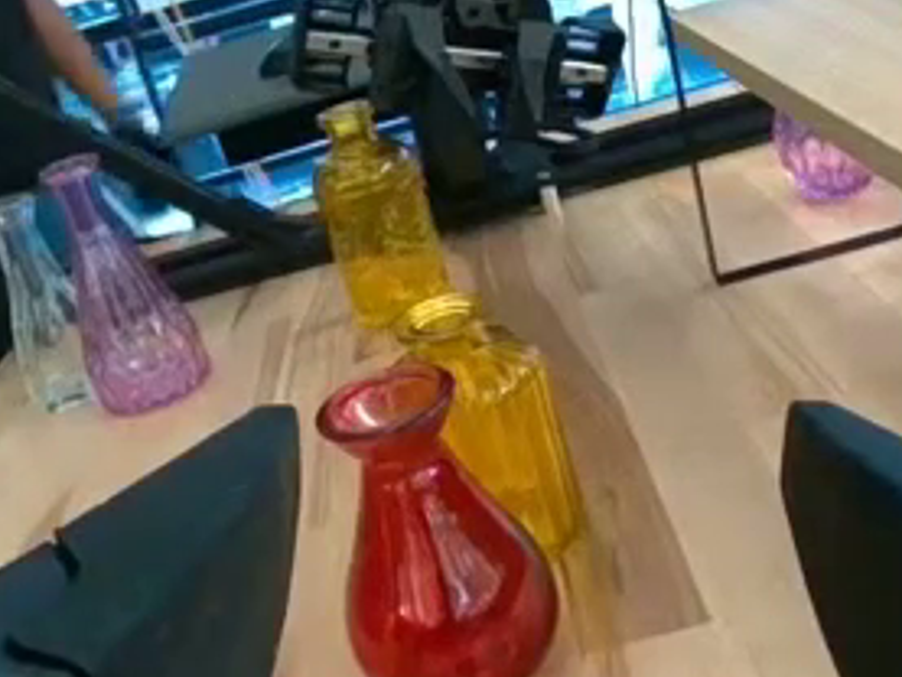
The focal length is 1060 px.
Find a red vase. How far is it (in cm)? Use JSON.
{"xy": [454, 600], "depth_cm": 31.5}
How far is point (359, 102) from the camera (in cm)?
60.4
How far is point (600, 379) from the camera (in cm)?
50.4
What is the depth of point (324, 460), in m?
0.505
